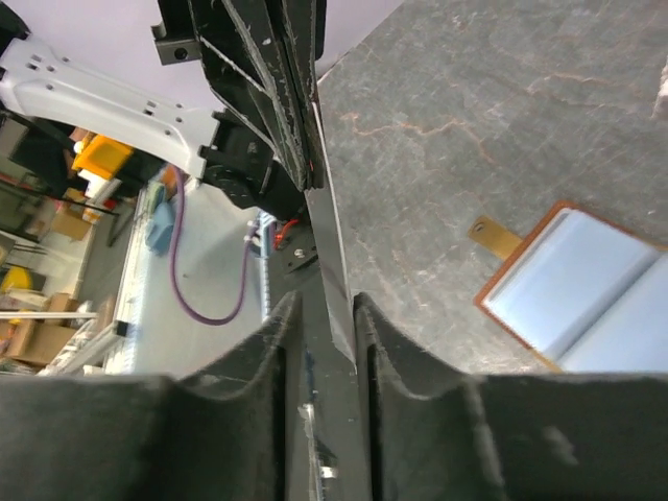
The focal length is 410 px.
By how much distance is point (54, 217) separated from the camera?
4358 mm

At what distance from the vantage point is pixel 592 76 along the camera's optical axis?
336mm

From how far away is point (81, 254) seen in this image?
175.05 inches

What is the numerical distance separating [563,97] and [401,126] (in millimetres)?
174

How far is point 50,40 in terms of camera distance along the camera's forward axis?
60.3 cm

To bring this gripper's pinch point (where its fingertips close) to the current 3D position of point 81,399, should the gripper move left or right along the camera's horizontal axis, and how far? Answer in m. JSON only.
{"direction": "left", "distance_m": 0.018}

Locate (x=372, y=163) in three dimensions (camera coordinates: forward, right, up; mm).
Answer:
(485, 47, 105)

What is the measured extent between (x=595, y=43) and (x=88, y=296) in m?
4.13

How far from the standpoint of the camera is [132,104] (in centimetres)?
40.5

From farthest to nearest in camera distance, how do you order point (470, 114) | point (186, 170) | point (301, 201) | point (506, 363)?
point (301, 201)
point (186, 170)
point (470, 114)
point (506, 363)

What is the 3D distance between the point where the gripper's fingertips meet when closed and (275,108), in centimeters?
7.4

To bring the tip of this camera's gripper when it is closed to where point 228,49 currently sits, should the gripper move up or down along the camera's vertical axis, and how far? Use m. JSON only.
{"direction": "up", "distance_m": 0.102}

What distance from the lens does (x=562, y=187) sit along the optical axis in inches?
12.46

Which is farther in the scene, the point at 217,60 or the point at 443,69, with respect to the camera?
the point at 443,69

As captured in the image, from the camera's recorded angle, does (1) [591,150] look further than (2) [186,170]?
No

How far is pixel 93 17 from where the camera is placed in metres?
0.59

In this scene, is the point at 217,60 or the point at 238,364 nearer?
the point at 238,364

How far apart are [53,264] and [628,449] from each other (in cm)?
530.7

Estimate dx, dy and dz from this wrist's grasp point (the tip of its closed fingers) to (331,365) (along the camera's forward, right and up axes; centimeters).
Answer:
(25.1, 0.1, -9.4)

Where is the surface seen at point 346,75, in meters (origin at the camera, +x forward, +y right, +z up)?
(0.606, 0.020, 0.262)

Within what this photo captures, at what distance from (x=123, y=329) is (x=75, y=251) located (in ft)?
14.50

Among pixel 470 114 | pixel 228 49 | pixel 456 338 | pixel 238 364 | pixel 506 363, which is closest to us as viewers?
pixel 238 364

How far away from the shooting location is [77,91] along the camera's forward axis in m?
0.39

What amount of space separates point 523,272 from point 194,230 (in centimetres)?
60.1

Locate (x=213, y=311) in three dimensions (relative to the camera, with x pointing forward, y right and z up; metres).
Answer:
(0.593, -0.172, -0.086)

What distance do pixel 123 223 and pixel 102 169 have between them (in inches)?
122.13

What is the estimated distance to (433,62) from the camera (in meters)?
0.48
